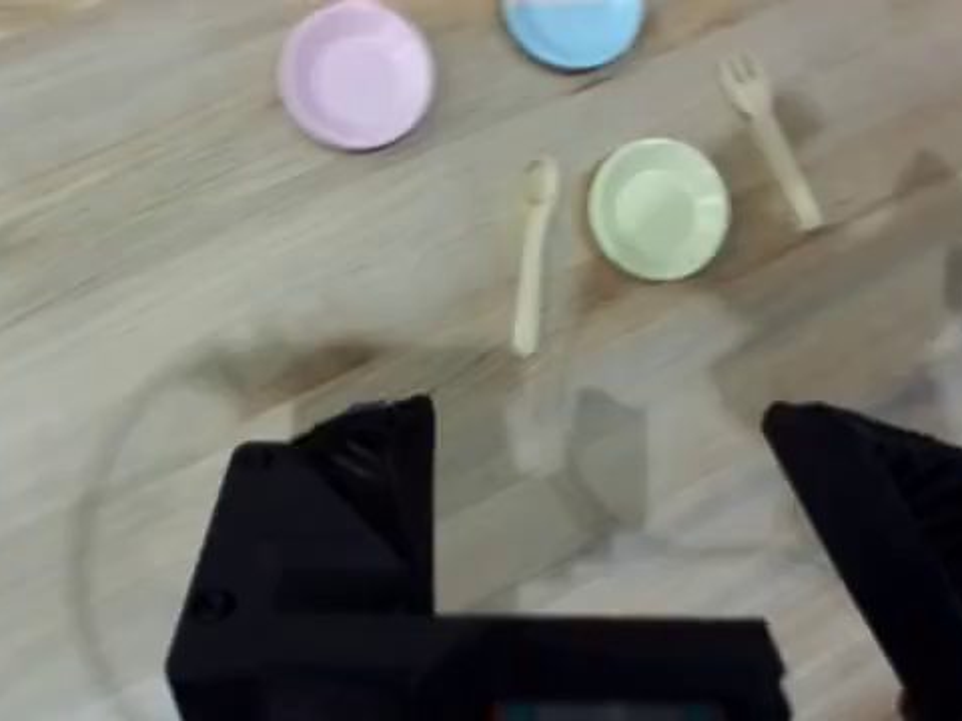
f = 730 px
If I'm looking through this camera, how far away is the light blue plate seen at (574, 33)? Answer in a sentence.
The range from the camera to the light blue plate seen at (574, 33) is 16.2 in.

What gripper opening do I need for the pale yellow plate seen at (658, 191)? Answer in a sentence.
From the image, the width of the pale yellow plate seen at (658, 191) is estimated at 3.2 in.

